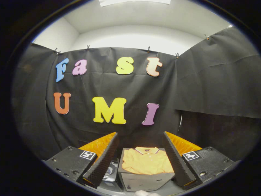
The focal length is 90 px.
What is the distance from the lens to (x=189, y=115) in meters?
0.683

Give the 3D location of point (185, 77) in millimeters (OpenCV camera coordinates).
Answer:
(539, -235, 731)

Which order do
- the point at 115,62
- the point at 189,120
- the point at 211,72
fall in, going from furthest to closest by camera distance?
1. the point at 115,62
2. the point at 189,120
3. the point at 211,72

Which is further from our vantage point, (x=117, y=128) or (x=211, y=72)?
(x=117, y=128)

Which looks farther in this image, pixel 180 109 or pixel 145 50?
pixel 145 50

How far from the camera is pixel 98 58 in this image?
0.867m

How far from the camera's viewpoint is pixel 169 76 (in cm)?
90.2

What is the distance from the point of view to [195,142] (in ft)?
1.697

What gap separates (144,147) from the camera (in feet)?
1.970

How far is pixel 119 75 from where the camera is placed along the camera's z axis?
891mm

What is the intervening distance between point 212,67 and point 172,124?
0.765 meters

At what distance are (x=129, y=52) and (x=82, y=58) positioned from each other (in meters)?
0.602

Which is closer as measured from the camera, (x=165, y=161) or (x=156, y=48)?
(x=165, y=161)

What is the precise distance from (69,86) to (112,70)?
591mm

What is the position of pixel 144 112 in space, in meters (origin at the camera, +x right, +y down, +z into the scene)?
(0.151, 0.179, 0.904)

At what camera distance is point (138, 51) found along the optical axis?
0.909 meters

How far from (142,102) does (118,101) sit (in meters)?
0.249

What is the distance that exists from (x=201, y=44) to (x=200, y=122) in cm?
78.2

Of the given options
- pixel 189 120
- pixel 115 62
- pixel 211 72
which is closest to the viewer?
pixel 211 72

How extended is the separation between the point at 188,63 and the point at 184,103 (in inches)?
18.54

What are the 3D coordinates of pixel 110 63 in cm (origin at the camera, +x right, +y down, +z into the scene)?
(-23.4, -43.1, 88.1)

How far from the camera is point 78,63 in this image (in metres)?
0.842

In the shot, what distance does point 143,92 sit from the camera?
901 millimetres
